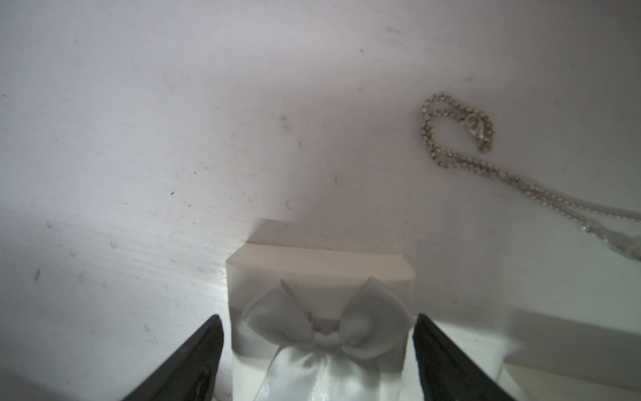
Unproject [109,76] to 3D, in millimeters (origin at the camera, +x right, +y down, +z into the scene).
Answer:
(-94, -50, 100)

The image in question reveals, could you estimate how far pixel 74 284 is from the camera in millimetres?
124

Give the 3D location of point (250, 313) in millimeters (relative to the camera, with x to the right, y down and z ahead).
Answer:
(-26, 42, 86)

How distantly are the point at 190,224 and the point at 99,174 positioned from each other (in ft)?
0.166

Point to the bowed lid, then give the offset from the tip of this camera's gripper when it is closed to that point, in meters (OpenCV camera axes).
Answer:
(319, 265), offset (0.000, -0.025, -0.004)

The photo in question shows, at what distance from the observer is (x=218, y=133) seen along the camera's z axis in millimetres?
99

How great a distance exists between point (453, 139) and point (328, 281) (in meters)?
0.071

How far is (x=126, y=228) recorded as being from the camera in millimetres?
113

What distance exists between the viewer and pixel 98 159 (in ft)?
0.354

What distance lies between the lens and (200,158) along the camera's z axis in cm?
10.2

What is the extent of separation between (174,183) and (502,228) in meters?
0.146

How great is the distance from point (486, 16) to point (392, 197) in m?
0.069

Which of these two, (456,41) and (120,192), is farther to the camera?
(120,192)

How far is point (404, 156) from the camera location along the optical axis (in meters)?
0.093

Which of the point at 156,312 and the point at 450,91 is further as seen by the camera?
the point at 156,312

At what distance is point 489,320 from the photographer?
10.1 cm

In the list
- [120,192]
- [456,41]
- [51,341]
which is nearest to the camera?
[456,41]

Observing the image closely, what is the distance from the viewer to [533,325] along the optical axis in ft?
0.323
